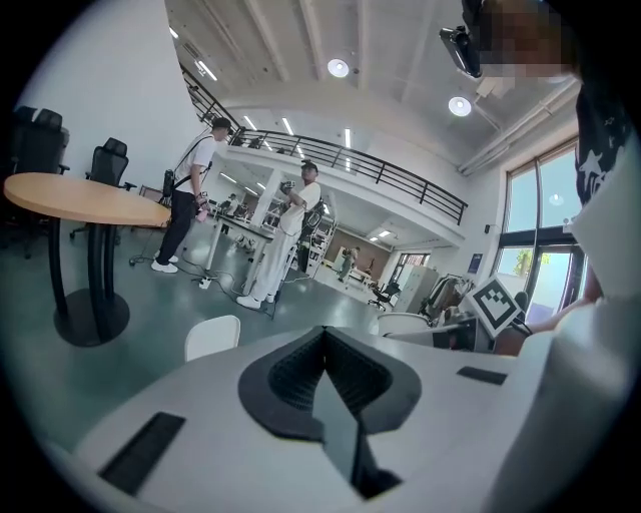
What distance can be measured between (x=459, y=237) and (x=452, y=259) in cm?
55.9

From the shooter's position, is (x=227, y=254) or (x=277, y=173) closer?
(x=227, y=254)

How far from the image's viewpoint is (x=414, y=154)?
3.279 meters

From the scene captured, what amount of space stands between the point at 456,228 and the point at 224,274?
478.8 cm

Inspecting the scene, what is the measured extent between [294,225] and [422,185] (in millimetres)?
3611

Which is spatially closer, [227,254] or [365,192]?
[227,254]

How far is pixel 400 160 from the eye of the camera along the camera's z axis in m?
3.375

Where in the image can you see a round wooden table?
(85, 200)

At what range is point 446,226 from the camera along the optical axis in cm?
299.9

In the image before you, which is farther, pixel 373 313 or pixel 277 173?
pixel 277 173

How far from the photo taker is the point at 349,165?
3500 mm

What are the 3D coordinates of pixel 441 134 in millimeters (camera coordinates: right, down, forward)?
(2924, -2921, 2479)

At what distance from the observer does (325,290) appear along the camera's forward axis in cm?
318.8

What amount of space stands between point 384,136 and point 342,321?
476.1cm

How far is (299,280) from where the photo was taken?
3.103 m

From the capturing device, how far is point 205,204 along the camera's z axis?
3.972ft

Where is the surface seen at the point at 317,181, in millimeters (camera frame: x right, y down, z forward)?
(-60, -1726, 3352)

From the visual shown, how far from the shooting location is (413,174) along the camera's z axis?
3.213 m
